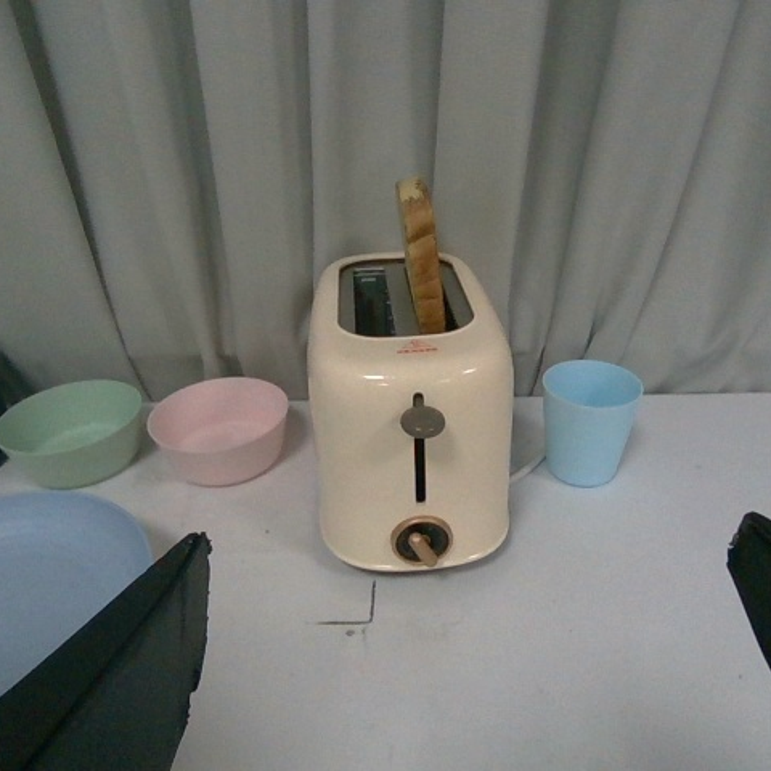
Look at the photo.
Question: Sideways move to line up with the blue cup at (593, 442), please. I need it in mm.
Answer: right by 143 millimeters

Question: Robot, how far forward along the tool axis is the blue cup at (593, 442) from your fingertips? I need it in mm.
Answer: approximately 325 millimeters

Question: From where this photo was taken, how far away is the cream toaster at (412, 408)? I need it in mm.
Answer: approximately 352 millimeters

